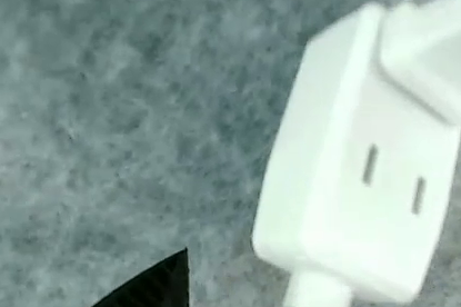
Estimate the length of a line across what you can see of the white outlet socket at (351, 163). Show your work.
True span ≈ 3.4 cm
Edge pixels: (276, 140), (449, 194)
Span in pixels = √((449 − 276)² + (194 − 140)²) = 181 px
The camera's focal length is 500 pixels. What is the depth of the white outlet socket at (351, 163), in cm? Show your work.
Depth = focal length × true span / span in pixels = 500 × 3.4 / 181 = 9.4 cm
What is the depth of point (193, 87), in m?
0.106
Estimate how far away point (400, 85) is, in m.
0.089
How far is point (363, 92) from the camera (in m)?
0.087
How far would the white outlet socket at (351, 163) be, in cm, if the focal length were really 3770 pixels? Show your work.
Depth = focal length × true span / span in pixels = 3770 × 3.4 / 181 = 70.8 cm
